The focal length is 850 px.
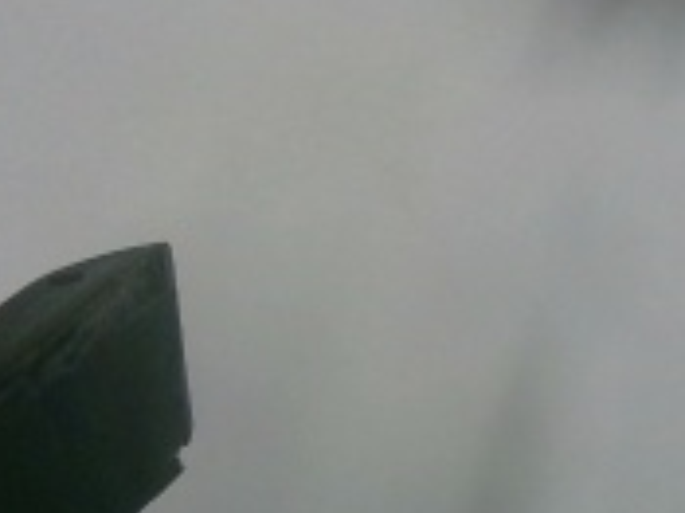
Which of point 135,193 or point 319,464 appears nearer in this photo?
point 319,464

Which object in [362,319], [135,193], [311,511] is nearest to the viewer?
[311,511]

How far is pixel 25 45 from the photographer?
1.058 feet

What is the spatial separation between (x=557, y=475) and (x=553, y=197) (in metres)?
0.094

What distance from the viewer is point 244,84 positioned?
0.309m

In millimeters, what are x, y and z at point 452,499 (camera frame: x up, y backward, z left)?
(-67, -233, -31)

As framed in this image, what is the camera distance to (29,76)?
315 millimetres

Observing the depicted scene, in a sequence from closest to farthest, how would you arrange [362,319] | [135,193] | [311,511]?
[311,511], [362,319], [135,193]

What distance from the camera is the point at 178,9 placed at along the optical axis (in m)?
0.329

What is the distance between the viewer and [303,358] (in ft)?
0.843

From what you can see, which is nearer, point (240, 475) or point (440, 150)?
point (240, 475)

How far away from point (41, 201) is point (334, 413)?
0.116m

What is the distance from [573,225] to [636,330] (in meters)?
0.042

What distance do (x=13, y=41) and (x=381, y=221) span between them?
0.481 feet

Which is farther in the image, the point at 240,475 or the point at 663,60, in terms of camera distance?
the point at 663,60

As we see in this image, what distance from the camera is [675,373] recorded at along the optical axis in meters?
0.246

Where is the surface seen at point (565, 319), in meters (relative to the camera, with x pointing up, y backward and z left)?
(-0.020, -0.257, -0.069)

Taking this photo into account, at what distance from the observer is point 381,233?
0.276 m

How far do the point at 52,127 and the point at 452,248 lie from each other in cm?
13.8

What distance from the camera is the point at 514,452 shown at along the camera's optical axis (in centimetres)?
23.8

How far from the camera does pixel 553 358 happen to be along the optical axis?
25.1cm

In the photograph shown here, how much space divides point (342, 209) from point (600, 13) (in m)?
0.133

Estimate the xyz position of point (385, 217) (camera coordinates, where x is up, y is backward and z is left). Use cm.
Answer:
(1.3, -28.0, -1.5)
